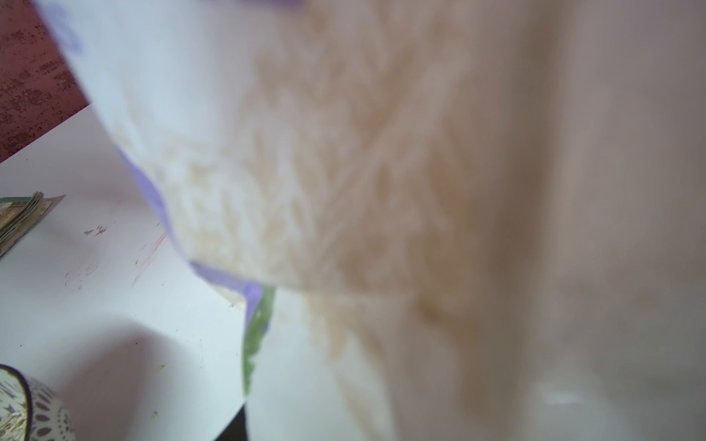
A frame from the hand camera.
In this photo, of pixel (216, 368) and pixel (71, 279), the more distant one is pixel (71, 279).
The photo places pixel (207, 393) at a depth of six inches.
In this image, the depth of pixel (432, 378) is roughly five inches.
Measured in 3D, the distance from pixel (71, 279) to pixel (432, 378) is twelve inches.
